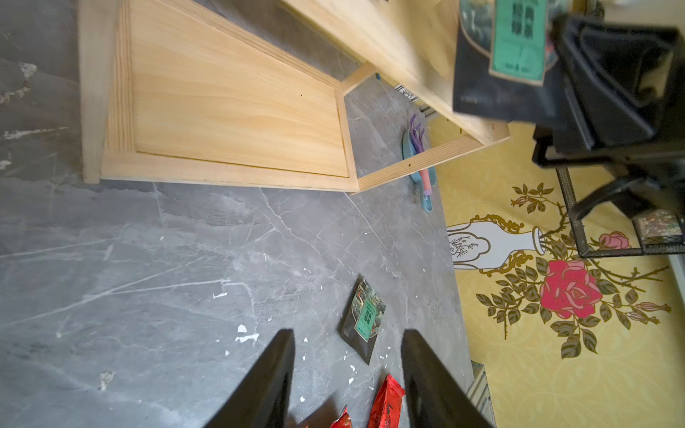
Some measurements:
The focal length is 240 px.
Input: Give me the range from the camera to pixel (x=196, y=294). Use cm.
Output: 21.6 centimetres
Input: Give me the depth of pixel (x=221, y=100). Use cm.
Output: 25.1 centimetres
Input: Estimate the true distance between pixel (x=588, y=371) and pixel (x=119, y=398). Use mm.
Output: 836 millimetres
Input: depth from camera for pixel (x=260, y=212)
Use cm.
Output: 27.9 centimetres
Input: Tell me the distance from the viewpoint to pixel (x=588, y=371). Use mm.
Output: 542 millimetres
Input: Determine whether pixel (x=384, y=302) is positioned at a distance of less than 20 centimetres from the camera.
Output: No
